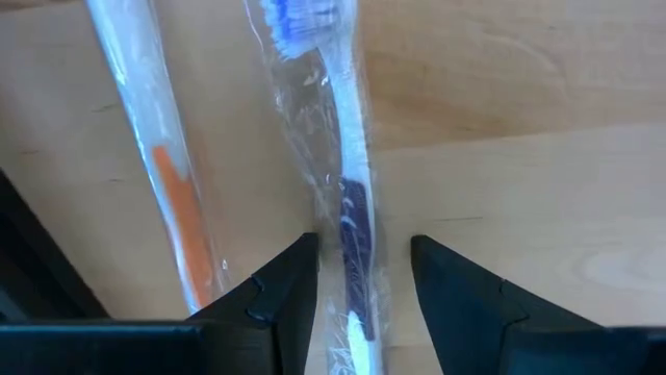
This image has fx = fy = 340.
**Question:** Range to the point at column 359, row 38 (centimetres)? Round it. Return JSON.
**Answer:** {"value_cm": 7}

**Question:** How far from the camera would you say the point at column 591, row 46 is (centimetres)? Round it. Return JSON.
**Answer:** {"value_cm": 7}

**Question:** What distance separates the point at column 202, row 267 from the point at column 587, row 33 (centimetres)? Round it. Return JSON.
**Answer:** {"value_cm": 12}

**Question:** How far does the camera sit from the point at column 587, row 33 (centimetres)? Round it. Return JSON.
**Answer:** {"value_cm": 7}

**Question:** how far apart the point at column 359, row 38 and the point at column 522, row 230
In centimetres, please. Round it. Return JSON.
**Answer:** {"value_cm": 8}

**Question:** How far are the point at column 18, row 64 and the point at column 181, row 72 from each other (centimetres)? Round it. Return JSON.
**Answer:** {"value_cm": 4}

